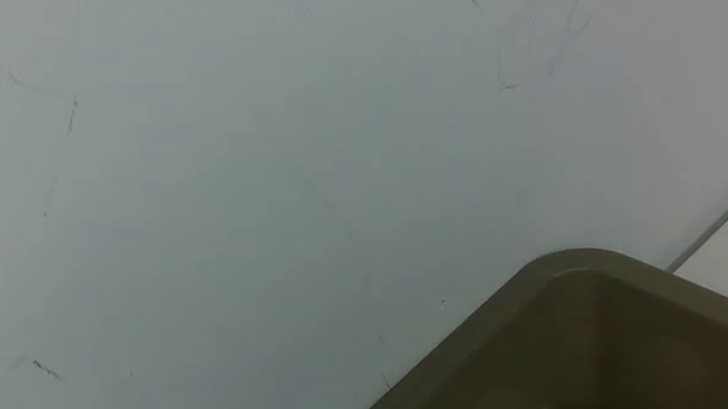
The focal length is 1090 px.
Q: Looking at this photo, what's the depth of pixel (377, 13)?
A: The camera is 37.2 centimeters from pixel (377, 13).
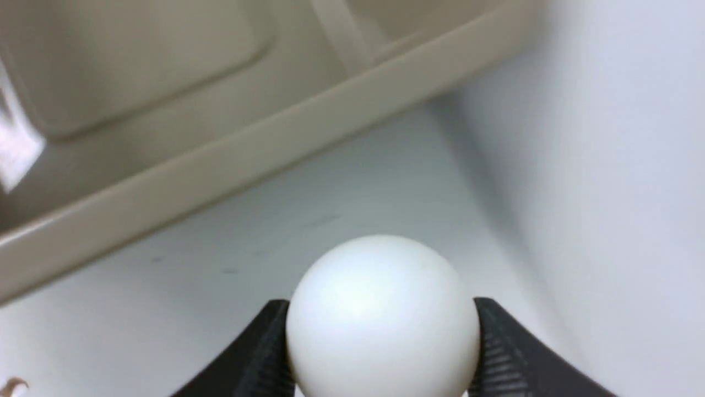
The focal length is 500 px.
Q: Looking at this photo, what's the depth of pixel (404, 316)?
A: The camera is 9.4 centimeters from pixel (404, 316).
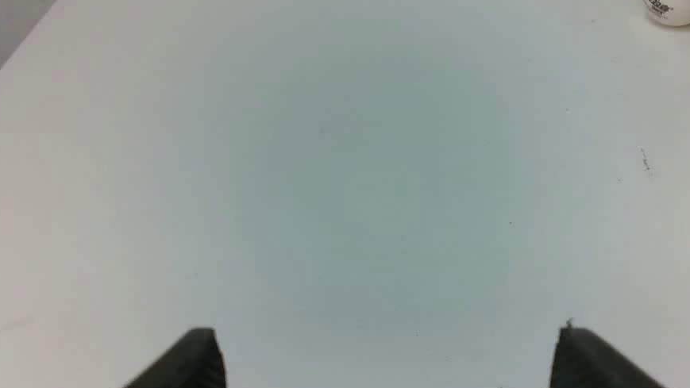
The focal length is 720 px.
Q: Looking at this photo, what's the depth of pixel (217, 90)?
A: The camera is 45.2 centimeters from pixel (217, 90).
